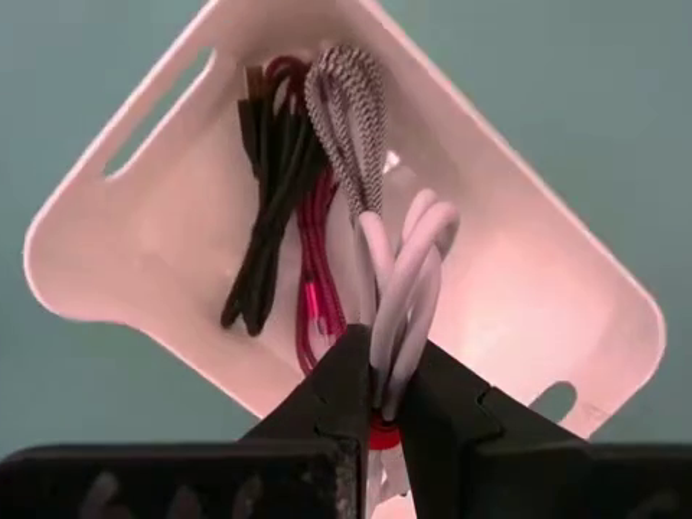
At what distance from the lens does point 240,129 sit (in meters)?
0.222

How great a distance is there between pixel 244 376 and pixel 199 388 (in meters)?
0.049

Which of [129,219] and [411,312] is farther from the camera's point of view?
[129,219]

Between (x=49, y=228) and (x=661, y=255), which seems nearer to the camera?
(x=49, y=228)

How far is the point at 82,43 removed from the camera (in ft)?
0.725

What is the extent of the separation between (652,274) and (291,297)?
259 millimetres

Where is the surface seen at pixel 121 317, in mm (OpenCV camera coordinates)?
(-93, 24, 191)

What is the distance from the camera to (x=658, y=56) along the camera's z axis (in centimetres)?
29.8

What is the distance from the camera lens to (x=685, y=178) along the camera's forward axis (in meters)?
0.321

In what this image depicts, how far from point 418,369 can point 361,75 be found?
5.40 inches

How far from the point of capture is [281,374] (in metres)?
0.247

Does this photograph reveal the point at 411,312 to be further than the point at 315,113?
No

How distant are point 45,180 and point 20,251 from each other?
0.037 meters

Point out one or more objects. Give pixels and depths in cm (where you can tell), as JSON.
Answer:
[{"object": "white cable", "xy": [401, 289]}, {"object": "braided black-and-white length", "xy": [351, 107], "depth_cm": 18.3}, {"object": "tray", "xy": [121, 247], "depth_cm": 21.8}]

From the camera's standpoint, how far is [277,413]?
6.5cm

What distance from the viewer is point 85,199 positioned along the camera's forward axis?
186mm

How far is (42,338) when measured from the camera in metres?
0.235

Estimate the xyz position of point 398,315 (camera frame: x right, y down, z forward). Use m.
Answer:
(0.010, 0.011, 0.089)
